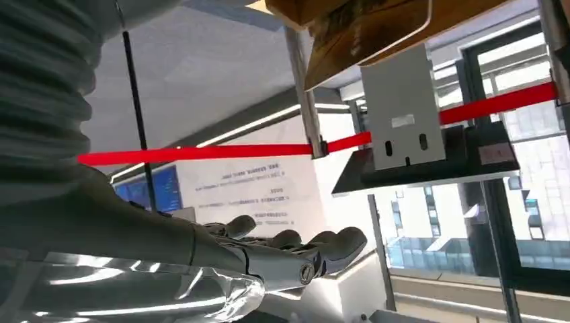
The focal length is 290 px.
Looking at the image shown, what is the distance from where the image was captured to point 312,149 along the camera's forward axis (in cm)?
132.6
